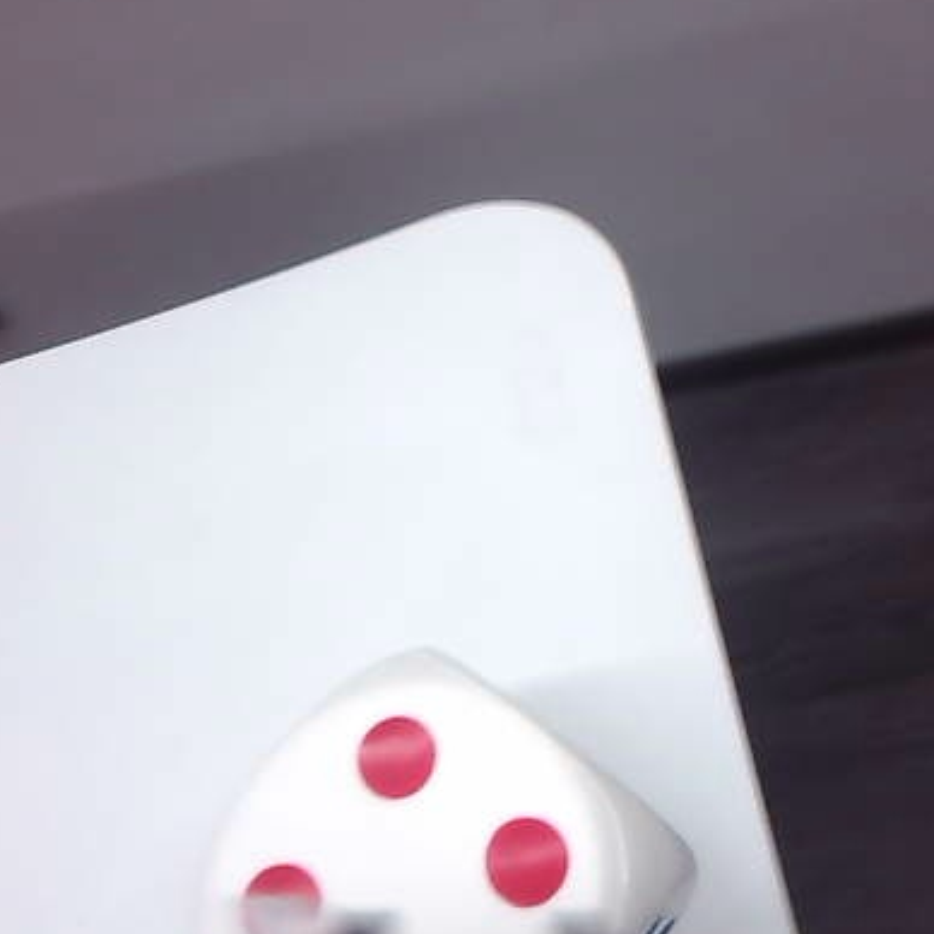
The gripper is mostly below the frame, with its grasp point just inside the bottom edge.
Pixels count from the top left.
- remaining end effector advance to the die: 9 cm
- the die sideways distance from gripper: 2 cm left
